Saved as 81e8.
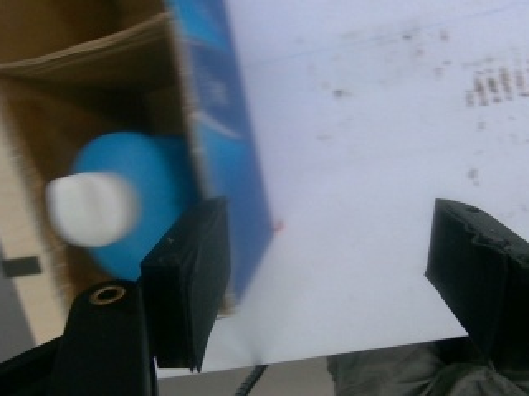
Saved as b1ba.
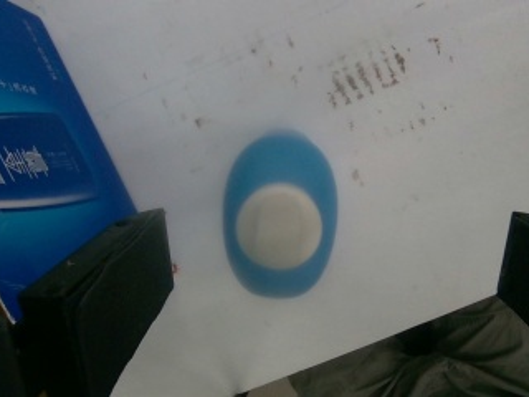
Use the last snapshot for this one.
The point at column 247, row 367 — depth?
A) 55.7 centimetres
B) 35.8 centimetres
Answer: B)
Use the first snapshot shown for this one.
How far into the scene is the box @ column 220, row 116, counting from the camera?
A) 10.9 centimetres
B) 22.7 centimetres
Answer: B)
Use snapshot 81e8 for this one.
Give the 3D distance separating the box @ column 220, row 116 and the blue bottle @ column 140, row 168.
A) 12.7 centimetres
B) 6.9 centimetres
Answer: B)
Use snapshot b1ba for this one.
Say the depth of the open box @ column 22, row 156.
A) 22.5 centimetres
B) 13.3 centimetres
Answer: A)
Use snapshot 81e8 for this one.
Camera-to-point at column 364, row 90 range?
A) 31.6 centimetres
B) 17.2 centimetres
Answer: A)
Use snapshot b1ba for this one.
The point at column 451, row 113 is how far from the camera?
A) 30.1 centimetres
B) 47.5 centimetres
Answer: A)
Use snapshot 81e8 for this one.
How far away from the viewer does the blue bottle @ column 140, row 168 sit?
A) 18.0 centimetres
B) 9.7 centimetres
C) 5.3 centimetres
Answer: A)
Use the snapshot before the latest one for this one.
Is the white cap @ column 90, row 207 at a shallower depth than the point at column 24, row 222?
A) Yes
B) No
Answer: A)
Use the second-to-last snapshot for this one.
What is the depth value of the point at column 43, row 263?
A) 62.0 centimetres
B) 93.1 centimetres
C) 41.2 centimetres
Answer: C)
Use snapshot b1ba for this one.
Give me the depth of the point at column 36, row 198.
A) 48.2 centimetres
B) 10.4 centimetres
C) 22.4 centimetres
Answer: C)
